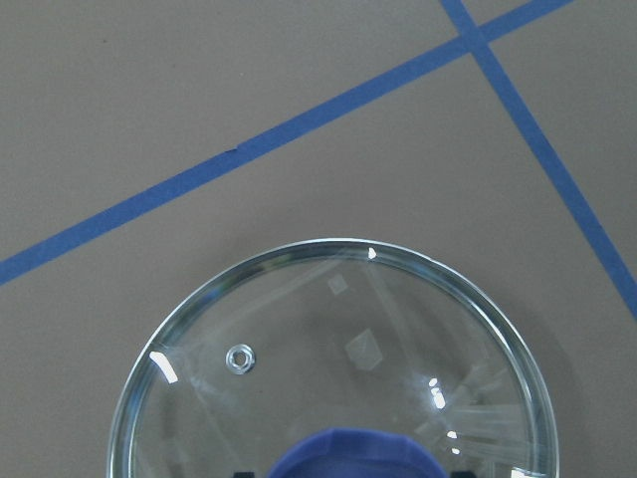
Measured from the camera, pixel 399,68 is 23.3 cm away.
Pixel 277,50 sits 23.2 cm from the camera.
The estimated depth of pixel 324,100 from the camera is 22.9 cm.
